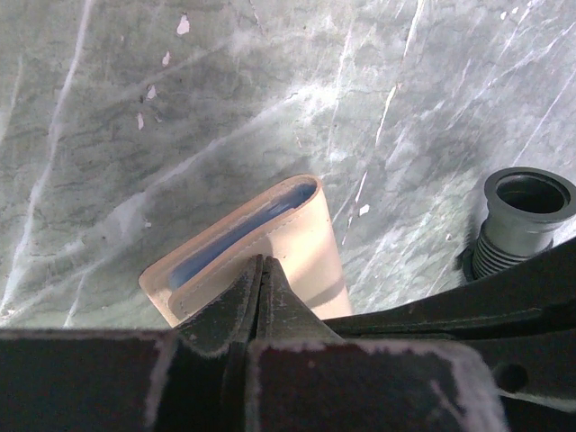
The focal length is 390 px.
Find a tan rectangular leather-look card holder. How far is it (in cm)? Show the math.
Location: (277, 227)
Endpoints: (142, 288), (335, 242)
Size in the image = √((335 - 142)² + (288 - 242)²) = 198 px
Actual size ≈ 8.2 cm
Distance = focal length · actual size / size in the image = 390 · 8.2 / 198 = 16.2 cm
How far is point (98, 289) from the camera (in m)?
0.13
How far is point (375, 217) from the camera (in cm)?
21.4
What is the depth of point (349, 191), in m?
0.19
